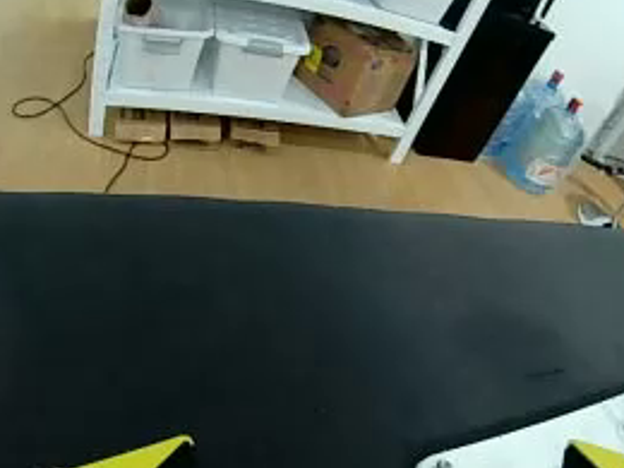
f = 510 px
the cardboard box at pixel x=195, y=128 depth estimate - 145.5 centimetres
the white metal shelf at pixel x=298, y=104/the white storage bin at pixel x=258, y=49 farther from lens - the white metal shelf
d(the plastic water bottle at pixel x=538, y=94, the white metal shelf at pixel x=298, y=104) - 106.5 centimetres
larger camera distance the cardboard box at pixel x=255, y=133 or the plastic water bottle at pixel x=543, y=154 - the plastic water bottle
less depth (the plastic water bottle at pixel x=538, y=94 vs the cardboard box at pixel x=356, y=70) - the cardboard box
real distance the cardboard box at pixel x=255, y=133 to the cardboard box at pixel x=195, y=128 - 19.5 centimetres
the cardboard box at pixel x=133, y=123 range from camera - 139.9 centimetres
